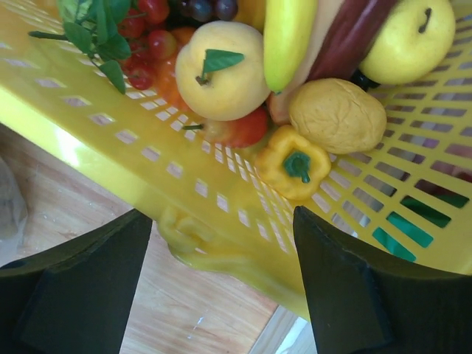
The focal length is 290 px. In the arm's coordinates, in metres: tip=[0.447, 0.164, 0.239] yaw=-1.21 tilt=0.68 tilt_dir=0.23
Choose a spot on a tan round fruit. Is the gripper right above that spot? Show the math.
Tan round fruit: pixel (333, 113)
Going straight down, the gripper lands at: (221, 212)
Gap right in the image: about 0.092 m
Gap up in the image: about 0.052 m
Image right, in the arm's axes = (cos(yaw), sin(yaw)) = (cos(-1.21), sin(-1.21)) = (0.353, -0.936)
Image up, in the arm's axes = (-sin(yaw), cos(yaw)) = (0.936, 0.353)
Move = gap right * image right + gap up * image up = 0.092 * (0.353, -0.936) + 0.052 * (0.936, 0.353) = (0.081, -0.068) m
Goal = tip + move = (0.447, 0.164) + (0.081, -0.068) = (0.528, 0.096) m
Distance to move = sqrt(0.081^2 + (-0.068)^2) = 0.106 m
Lined up (within 0.02 m)? 0.106 >= 0.02, so no
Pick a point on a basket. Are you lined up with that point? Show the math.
Basket: pixel (223, 221)
Going straight down, the gripper lands at: (221, 212)
Gap right in the image: about 0.001 m
Gap up in the image: about -0.004 m
Image right, in the arm's axes = (cos(yaw), sin(yaw)) = (cos(-1.21), sin(-1.21)) = (0.353, -0.936)
Image up, in the arm's axes = (-sin(yaw), cos(yaw)) = (0.936, 0.353)
Move = gap right * image right + gap up * image up = 0.001 * (0.353, -0.936) + (-0.004) * (0.936, 0.353) = (-0.003, -0.002) m
Goal = tip + move = (0.447, 0.164) + (-0.003, -0.002) = (0.444, 0.162) m
Distance to move = sqrt((-0.003)^2 + (-0.002)^2) = 0.004 m
Lined up (within 0.02 m)? 0.004 < 0.02, so yes
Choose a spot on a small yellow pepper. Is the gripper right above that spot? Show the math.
Small yellow pepper: pixel (292, 165)
Going straight down, the gripper lands at: (221, 212)
Gap right in the image: about 0.071 m
Gap up in the image: about 0.005 m
Image right, in the arm's axes = (cos(yaw), sin(yaw)) = (cos(-1.21), sin(-1.21)) = (0.353, -0.936)
Image up, in the arm's axes = (-sin(yaw), cos(yaw)) = (0.936, 0.353)
Move = gap right * image right + gap up * image up = 0.071 * (0.353, -0.936) + 0.005 * (0.936, 0.353) = (0.030, -0.065) m
Goal = tip + move = (0.447, 0.164) + (0.030, -0.065) = (0.477, 0.099) m
Distance to move = sqrt(0.030^2 + (-0.065)^2) = 0.072 m
Lined up (within 0.02 m)? 0.072 >= 0.02, so no
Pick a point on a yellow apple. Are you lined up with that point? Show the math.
Yellow apple: pixel (230, 92)
Going straight down, the gripper lands at: (221, 212)
Gap right in the image: about 0.010 m
Gap up in the image: about 0.066 m
Image right, in the arm's axes = (cos(yaw), sin(yaw)) = (cos(-1.21), sin(-1.21)) = (0.353, -0.936)
Image up, in the arm's axes = (-sin(yaw), cos(yaw)) = (0.936, 0.353)
Move = gap right * image right + gap up * image up = 0.010 * (0.353, -0.936) + 0.066 * (0.936, 0.353) = (0.065, 0.014) m
Goal = tip + move = (0.447, 0.164) + (0.065, 0.014) = (0.512, 0.178) m
Distance to move = sqrt(0.065^2 + 0.014^2) = 0.066 m
Lined up (within 0.02 m)? 0.066 >= 0.02, so no
